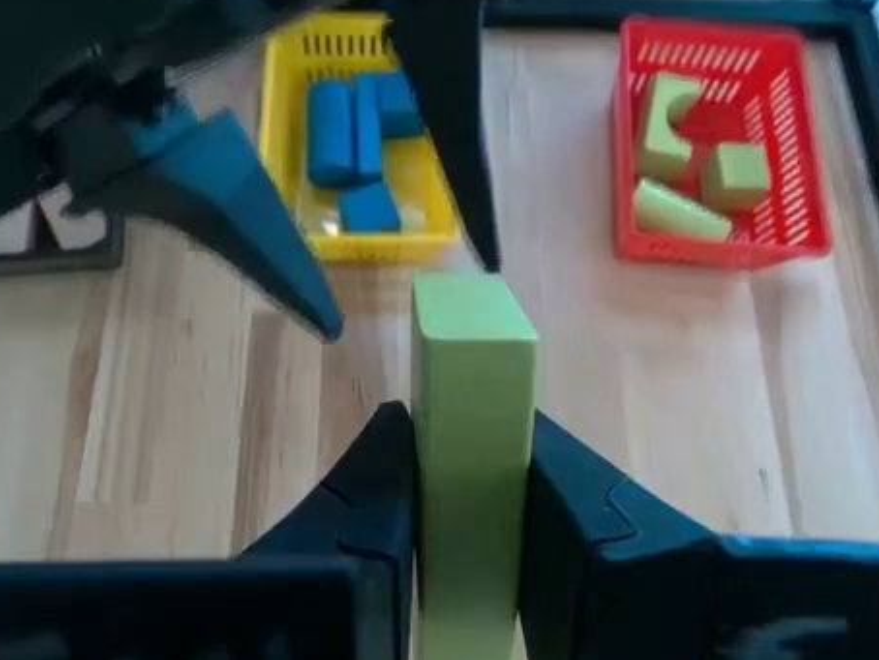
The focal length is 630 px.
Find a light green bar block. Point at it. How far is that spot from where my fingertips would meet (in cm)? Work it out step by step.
Where the fingertips would meet: pixel (455, 429), depth ≈ 10.9 cm
Light green bar block: pixel (469, 368), depth ≈ 7.8 cm
Forward = object depth - fingertip depth = 7.8 - 10.9 = -3.1 cm
Right of the fingertips ≈ -0.1 cm
Down from the fingertips ≈ -1.3 cm
Distance = √(forward² + right² + down²) = √((-3.1)² + (-0.1)² + (-1.3)²) = 3.4 cm
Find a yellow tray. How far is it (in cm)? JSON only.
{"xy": [351, 138], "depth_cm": 39.5}
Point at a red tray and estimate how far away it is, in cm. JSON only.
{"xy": [723, 138], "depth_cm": 43.4}
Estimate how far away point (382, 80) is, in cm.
40.8
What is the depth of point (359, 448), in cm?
8.6
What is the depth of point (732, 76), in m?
0.421
